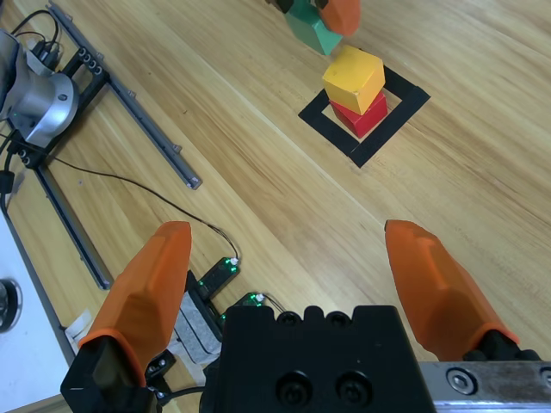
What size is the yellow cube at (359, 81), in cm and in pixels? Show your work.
Real size ≈ 5.3 cm
Opposite edges: (329, 66), (379, 91)
Size in pixels = sqrt((379 - 329)^2 + (91 - 66)^2) = 56 px
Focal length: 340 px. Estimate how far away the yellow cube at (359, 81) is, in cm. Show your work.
Distance = focal length * real size / size in pixels = 340 * 5.3 / 56 = 32.2 cm
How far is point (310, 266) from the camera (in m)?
0.365
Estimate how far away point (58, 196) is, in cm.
52.3
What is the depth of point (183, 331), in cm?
38.8
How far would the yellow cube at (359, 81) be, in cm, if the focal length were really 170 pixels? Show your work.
Distance = focal length * real size / size in pixels = 170 * 5.3 / 56 = 16.1 cm
